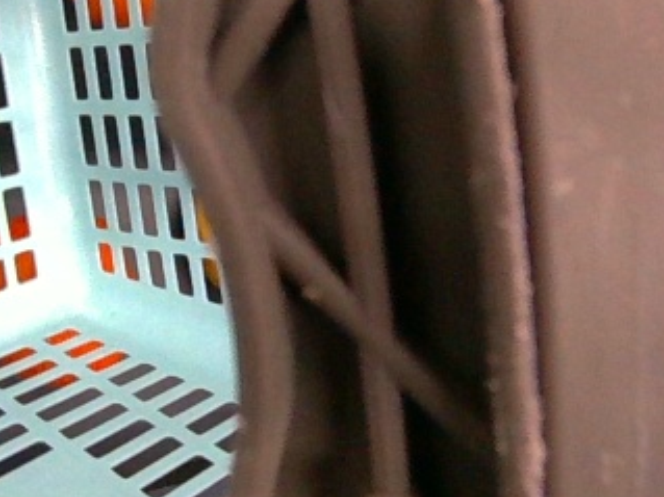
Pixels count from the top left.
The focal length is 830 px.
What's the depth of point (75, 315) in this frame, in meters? Its depth is about 0.340 m.
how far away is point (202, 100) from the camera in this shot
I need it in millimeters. I'd say 70 mm.
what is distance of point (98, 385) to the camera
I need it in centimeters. I'd estimate 30.1 cm.
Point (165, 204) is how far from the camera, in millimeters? Depth: 303 mm.
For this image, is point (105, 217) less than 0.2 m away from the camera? No
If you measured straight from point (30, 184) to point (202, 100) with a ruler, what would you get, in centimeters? About 27.4 cm.
